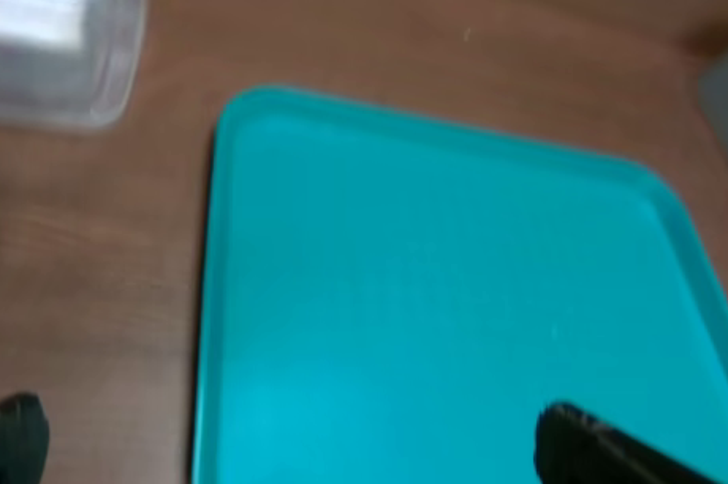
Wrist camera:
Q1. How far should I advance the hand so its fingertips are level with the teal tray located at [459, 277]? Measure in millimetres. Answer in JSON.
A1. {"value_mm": 234}

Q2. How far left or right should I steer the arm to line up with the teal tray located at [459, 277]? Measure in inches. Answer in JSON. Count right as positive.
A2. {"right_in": 4.4}

